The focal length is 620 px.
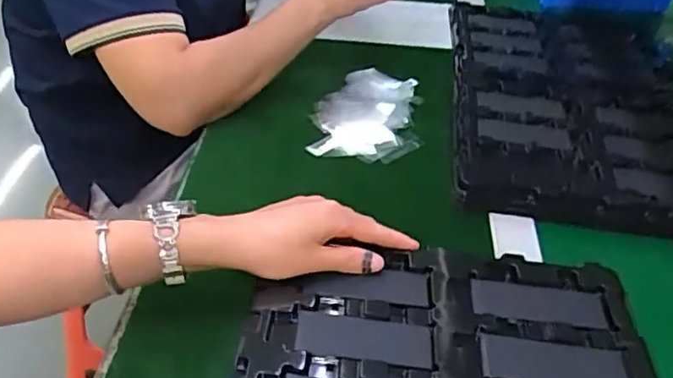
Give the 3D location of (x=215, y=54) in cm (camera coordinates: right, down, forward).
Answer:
(-13.4, -14.4, 67.0)

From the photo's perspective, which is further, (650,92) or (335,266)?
(650,92)

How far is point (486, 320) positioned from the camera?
0.452 metres

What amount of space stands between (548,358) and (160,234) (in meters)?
0.284

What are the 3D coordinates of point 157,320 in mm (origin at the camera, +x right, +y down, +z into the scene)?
(-142, 103, 467)

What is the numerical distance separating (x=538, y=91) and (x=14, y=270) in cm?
59.9

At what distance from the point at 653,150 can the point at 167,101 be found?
0.505 m

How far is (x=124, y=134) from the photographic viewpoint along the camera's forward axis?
0.867 meters

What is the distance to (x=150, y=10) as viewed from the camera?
62.9 cm

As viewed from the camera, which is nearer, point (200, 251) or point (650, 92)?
point (200, 251)

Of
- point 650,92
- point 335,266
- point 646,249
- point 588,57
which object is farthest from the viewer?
point 588,57

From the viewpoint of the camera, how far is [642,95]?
2.539 feet

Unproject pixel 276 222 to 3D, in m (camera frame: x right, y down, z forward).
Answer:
(-0.047, 0.026, 0.468)

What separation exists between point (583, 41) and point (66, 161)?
754mm

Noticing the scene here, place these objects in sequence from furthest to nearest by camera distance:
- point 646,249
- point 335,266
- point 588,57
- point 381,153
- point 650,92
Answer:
point 588,57 > point 650,92 > point 381,153 > point 646,249 > point 335,266

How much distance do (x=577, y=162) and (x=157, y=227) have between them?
43.1 cm

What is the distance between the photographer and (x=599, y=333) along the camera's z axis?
1.494 feet

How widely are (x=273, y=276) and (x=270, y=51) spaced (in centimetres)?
31.9

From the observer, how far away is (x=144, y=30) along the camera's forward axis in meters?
0.626

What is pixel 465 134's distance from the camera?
0.660m

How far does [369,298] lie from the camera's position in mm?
463

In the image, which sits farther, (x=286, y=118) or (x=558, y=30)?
(x=558, y=30)

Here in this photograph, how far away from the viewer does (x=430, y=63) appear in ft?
2.800
